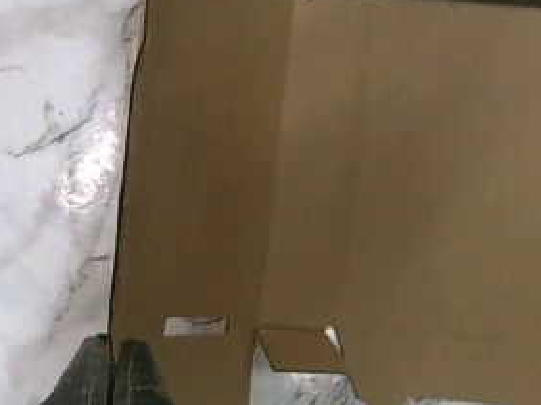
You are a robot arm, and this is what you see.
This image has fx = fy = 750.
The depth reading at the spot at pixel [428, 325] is 22 cm.
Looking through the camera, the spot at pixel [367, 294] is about 22 cm away.
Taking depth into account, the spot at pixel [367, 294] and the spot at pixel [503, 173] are 5 cm apart.
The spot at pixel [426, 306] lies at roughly 22 cm from the camera.
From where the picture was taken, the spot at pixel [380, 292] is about 22 cm away.
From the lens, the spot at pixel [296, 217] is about 22 cm away.
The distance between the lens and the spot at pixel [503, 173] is 22 cm.
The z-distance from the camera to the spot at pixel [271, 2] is 22 cm.
